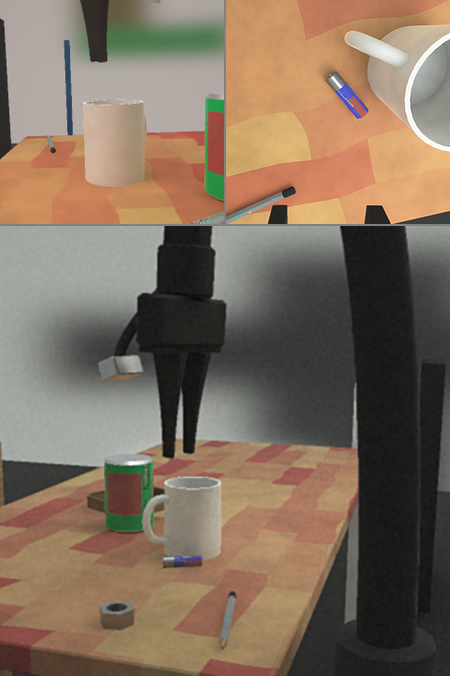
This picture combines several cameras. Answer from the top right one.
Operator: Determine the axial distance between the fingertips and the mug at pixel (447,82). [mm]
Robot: 139mm
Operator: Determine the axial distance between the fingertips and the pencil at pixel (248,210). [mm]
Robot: 138mm
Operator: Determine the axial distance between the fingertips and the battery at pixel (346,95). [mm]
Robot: 138mm
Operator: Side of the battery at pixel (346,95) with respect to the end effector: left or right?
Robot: Right
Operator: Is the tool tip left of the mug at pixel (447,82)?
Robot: Yes
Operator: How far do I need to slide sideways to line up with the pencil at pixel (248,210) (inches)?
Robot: Left 2.9in
